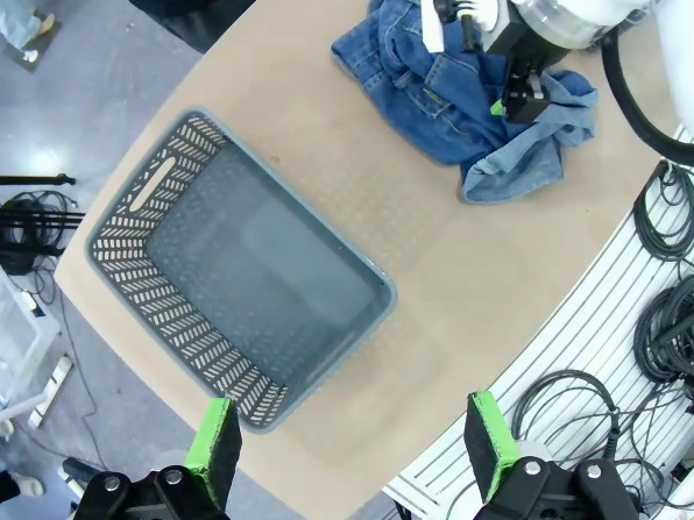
So how far away from us is the spot at (408, 367) in this picture (cm)? Just the number.
=> 53.0
What's the distance from my viewpoint to the spot at (175, 149) (cm)? Just the number.
=> 44.3
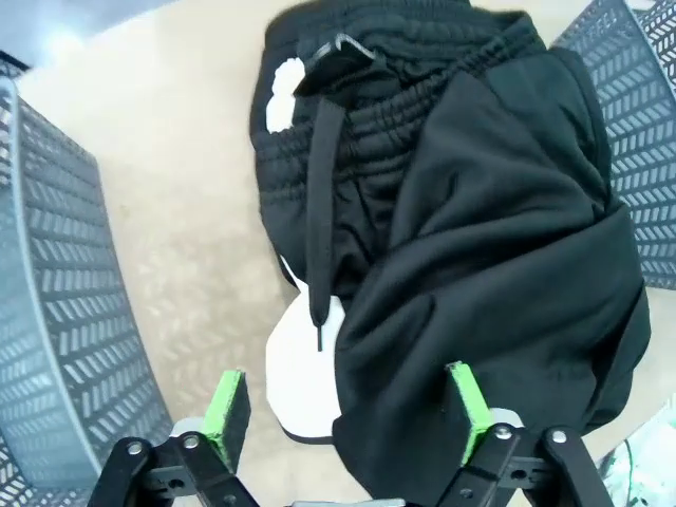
So how far away from us is the spot at (150, 237) in this picture (cm)? Just the number.
=> 26.9
What's the distance from my viewpoint to the spot at (556, 459) (cm)? Just the number.
=> 7.9
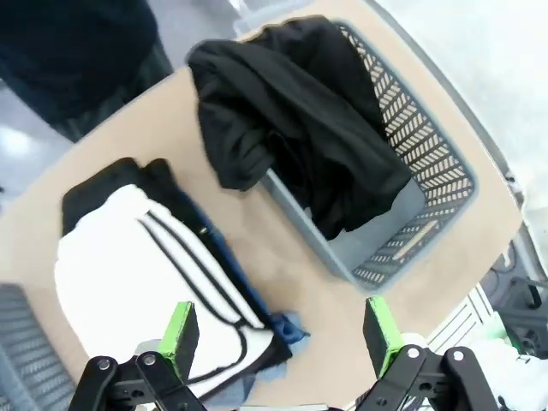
So how far away from us is the spot at (340, 393) in this picture (cm)? Just the number.
=> 40.7
What's the distance from my viewpoint to the spot at (488, 30) (cm)? Just the number.
=> 103.3
